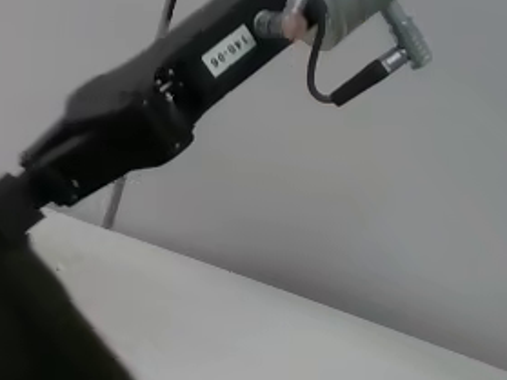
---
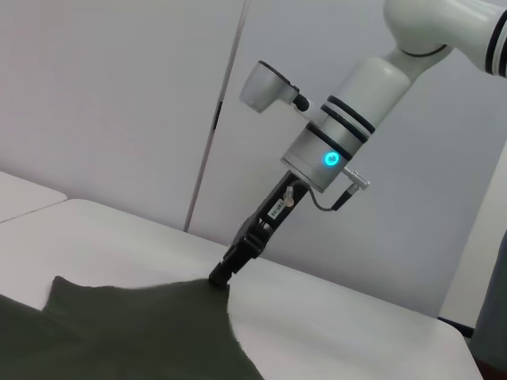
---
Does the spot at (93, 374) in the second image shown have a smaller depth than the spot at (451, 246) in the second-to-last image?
yes
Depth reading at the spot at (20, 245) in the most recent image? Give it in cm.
59.5 cm
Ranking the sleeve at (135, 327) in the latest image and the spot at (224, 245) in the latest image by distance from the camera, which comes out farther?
the spot at (224, 245) in the latest image
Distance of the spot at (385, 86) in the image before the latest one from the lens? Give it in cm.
75.5 cm
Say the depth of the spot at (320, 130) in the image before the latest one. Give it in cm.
76.6 cm
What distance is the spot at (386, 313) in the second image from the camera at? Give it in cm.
71.5 cm
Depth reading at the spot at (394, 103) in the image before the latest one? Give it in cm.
75.6 cm
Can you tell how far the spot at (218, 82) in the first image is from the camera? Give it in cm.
44.3 cm
